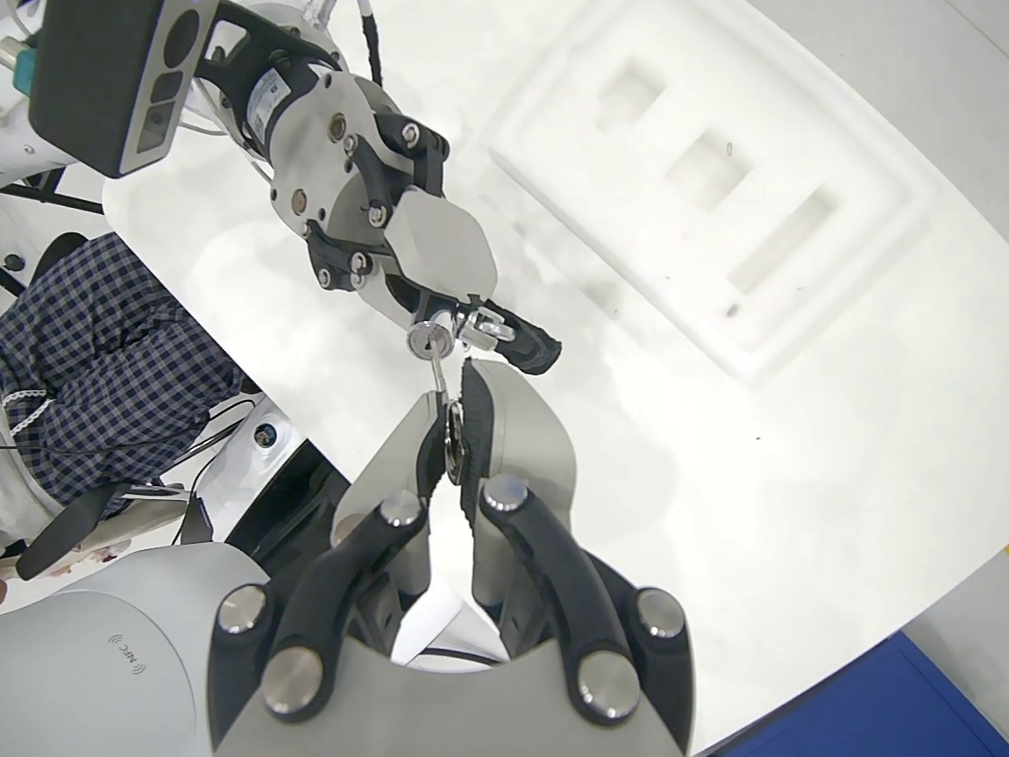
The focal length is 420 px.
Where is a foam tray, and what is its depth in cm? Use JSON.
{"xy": [833, 139], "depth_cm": 30.9}
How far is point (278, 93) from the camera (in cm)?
19.2
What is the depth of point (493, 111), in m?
0.394
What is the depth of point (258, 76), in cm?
20.0
